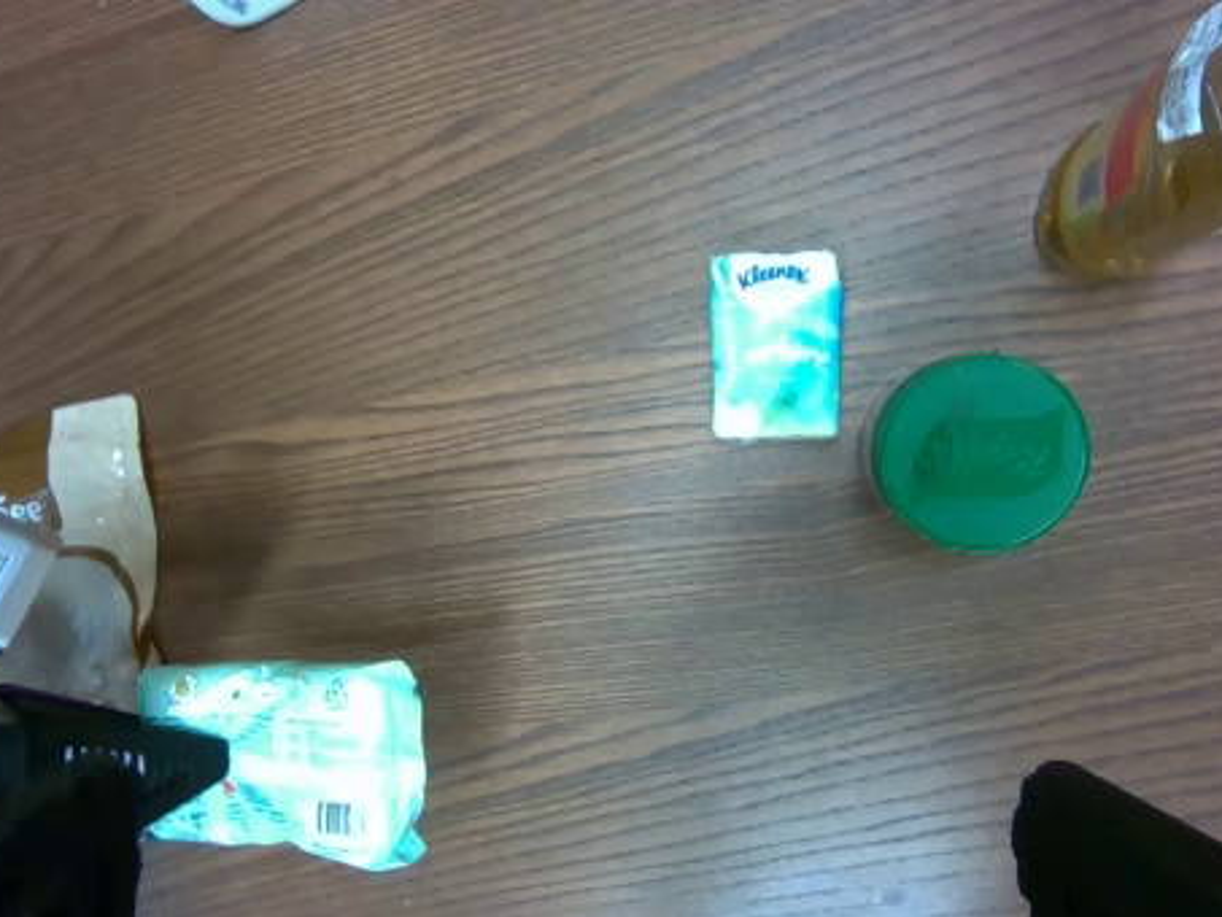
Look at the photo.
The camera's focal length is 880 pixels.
Prompt: Planning a pinch grasp: is the green-lidded tub narrower than the 4 cm finger gap? Reply YES or NO.
Response: NO.

Prompt: Let me know the depth of the pack. I need it in cm.
Response: 32.4

Prompt: How far away does the Kleenex packet sit from the point where this was shot (cm)?
Response: 35.0

